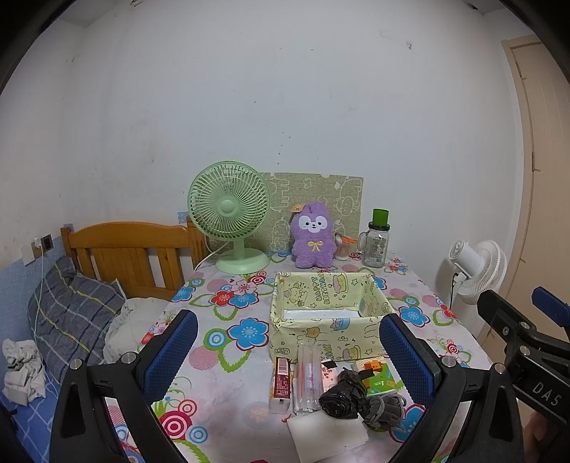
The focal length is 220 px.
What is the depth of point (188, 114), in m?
0.623
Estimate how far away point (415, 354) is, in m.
0.071
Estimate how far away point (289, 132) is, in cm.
66.5
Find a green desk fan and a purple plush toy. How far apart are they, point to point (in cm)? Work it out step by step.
Green desk fan: at (228, 195), depth ~ 51.7 cm
Purple plush toy: at (311, 225), depth ~ 68.3 cm
Offset in the image plane ~ 23.0 cm
Depth offset = 68.3 - 51.7 = 16.6 cm
Total distance = sqrt(offset in the image plane**2 + depth offset**2) = sqrt(23.0**2 + 16.6**2) = 28.4 cm
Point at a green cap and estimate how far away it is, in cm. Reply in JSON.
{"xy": [378, 214], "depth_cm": 63.2}
